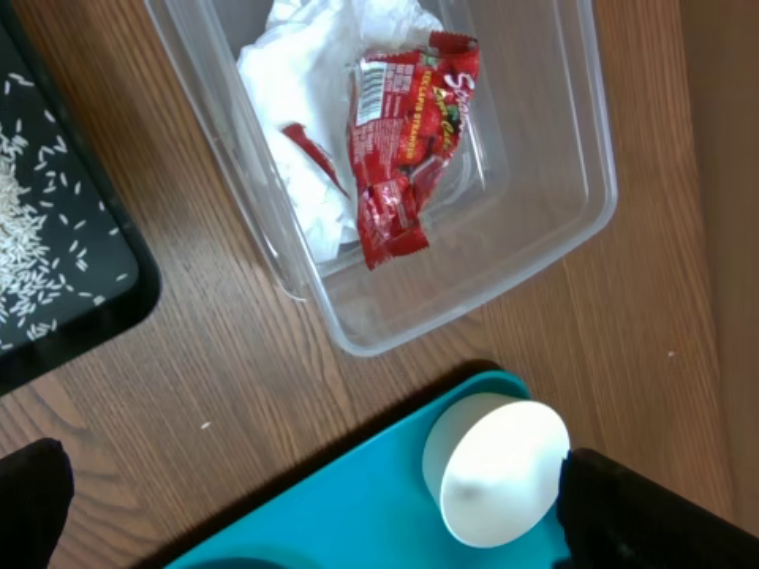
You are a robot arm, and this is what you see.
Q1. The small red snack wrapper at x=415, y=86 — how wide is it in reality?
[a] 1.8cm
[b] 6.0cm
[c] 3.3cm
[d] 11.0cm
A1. [b] 6.0cm

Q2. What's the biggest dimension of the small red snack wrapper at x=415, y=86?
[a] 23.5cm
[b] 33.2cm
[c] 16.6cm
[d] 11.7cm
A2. [d] 11.7cm

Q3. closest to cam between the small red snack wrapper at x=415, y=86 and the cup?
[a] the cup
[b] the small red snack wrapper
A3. [b] the small red snack wrapper

